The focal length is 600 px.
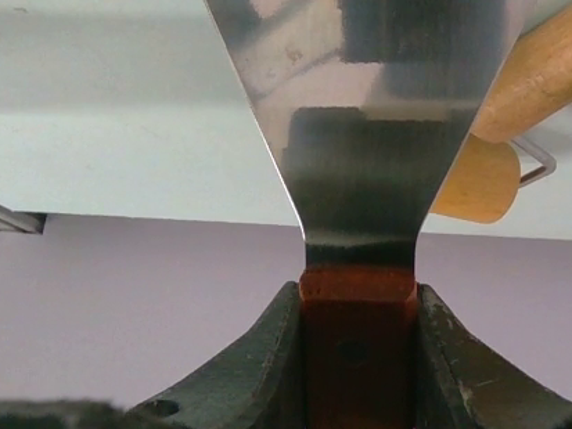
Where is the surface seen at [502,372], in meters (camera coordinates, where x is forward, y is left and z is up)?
(0.080, -0.030, -0.022)

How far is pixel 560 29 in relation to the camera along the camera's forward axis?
0.561 ft

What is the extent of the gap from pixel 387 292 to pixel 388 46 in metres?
0.05

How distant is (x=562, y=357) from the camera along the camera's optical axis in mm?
451

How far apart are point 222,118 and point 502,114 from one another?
140mm

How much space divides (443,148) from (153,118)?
221 mm

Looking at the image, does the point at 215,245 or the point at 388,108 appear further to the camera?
the point at 215,245

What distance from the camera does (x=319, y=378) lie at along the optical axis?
11.7cm

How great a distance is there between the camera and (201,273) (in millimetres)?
527

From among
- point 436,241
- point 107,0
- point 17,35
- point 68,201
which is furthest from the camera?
point 436,241

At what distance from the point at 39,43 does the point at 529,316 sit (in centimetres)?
39.6

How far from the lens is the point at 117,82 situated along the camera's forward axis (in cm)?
26.8

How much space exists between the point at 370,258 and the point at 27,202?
410 millimetres

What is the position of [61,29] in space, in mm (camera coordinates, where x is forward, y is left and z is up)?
(232, 82, 69)

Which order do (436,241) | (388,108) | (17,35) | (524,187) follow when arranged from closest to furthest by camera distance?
(388,108) < (17,35) < (524,187) < (436,241)

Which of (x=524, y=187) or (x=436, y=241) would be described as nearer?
(x=524, y=187)

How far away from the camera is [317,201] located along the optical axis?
11.6cm

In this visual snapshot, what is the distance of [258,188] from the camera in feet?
1.28

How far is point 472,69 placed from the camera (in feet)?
0.31

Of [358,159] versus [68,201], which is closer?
[358,159]

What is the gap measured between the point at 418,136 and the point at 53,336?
0.50 metres

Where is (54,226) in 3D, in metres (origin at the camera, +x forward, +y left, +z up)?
(0.567, 0.206, -0.011)

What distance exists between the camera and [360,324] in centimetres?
11.4
